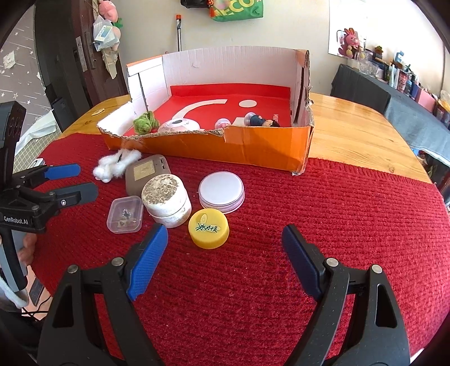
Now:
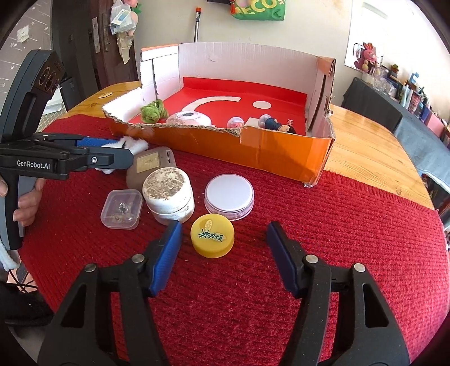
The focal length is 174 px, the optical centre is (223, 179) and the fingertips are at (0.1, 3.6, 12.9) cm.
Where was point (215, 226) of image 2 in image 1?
[209, 219]
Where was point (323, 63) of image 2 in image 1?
[300, 55]
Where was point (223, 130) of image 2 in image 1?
[207, 132]
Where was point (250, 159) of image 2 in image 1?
[237, 155]
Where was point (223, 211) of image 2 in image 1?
[216, 206]
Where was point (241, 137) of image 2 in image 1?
[225, 136]
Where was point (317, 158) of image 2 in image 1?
[299, 147]
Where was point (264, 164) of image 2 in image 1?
[251, 159]
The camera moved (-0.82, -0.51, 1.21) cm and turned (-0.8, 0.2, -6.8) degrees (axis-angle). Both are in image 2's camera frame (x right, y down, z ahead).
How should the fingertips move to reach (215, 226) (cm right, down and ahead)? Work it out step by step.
Match in image 1: (209, 219)
Lens distortion: small
Without the rotation = (209, 219) rotated by (0.8, -0.2, 6.8) degrees = (204, 215)
Shift in x = 204 − 215 = -11 px
Pixels from centre = 204 − 223 = -19 px
Depth = (focal length × move right − pixels from centre × move ahead) / shift = (174 × (-0.82) − (-19) × 1.21) / (-11) = (-142.68 − (-22.99)) / (-11) = -119.69 / (-11) = 10.9 cm
Right of the camera = (x − centre x) × depth / focal length = (215 − 223) × 10.9 / 174 = -0.5 cm
Down from the camera = (y − centre y) × depth / focal length = (226 − 179) × 10.9 / 174 = 2.9 cm
From the fingertips = (right, down, depth) − fingertips = (-0.5, 2.9, 10.9) − (0.1, 3.6, 12.9) = (-0.6, -0.7, -2.0) cm
Would the fingertips close on that exact spot? maybe
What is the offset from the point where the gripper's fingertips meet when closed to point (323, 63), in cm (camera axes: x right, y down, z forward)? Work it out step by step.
Match in image 1: (300, 55)
Lens distortion: too large to triangulate
Depth ≈ 16.1 cm
Right of the camera ≈ 13.1 cm
Down from the camera ≈ -15.2 cm
From the fingertips = (right, down, depth) − fingertips = (13.1, -15.2, 16.1) − (0.1, 3.6, 12.9) = (13.0, -18.8, 3.2) cm
Would the fingertips close on that exact spot? no
